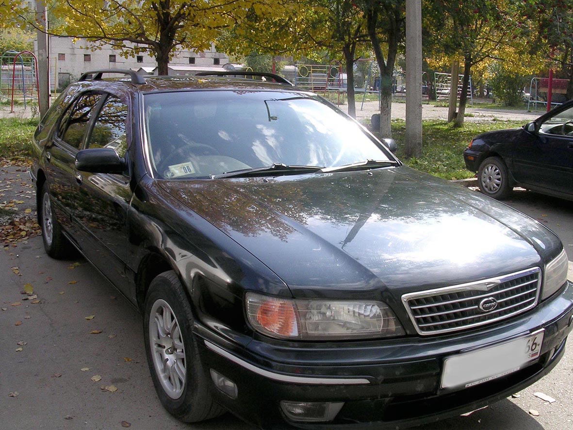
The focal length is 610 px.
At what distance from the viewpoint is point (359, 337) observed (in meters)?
2.42

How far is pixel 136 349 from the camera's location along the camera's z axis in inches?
153

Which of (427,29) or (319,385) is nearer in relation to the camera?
(319,385)

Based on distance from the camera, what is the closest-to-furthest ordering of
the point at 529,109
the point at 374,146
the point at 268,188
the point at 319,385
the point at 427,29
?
the point at 319,385 → the point at 268,188 → the point at 374,146 → the point at 427,29 → the point at 529,109

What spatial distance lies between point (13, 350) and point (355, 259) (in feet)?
8.17

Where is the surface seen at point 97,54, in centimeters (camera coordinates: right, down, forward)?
(-1572, -1335, 5078)

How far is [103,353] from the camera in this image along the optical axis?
12.5 ft

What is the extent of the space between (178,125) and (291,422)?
2077 mm

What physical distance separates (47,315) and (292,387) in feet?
9.15

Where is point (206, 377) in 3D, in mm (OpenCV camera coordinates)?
(-345, 706, 2645)

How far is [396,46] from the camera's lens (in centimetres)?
1383

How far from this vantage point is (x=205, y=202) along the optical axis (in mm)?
3133

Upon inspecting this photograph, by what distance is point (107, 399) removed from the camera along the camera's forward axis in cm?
327

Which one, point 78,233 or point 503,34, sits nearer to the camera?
point 78,233

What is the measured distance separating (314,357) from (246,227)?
0.75m

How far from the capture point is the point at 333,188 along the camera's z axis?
3.43 meters

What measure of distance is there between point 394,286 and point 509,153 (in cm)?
652

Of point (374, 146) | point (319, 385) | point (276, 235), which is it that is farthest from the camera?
point (374, 146)

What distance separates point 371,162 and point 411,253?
58.8 inches

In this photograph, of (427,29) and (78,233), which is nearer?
(78,233)

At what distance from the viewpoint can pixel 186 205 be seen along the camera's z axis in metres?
3.10

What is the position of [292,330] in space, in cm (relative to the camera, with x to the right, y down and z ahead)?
(2, 46, 240)

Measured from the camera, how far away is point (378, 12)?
515 inches
